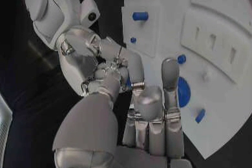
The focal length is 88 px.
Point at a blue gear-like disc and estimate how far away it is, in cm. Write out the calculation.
Location: (183, 93)
Opposite edges: (184, 78), (184, 106)
Span in pixels = 106 - 78 = 28 px
True span ≈ 4.7 cm
Depth = focal length × true span / span in pixels = 88 × 4.7 / 28 = 14.8 cm
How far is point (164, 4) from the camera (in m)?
0.121
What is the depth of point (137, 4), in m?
0.172
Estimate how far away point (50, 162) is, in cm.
47.9
